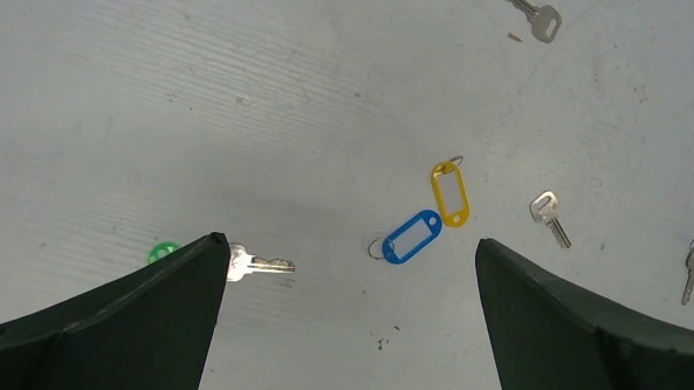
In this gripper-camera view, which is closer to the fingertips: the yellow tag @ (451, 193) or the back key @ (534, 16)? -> yellow tag
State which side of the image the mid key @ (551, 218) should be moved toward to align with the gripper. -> left
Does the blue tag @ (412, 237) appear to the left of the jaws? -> Nope.
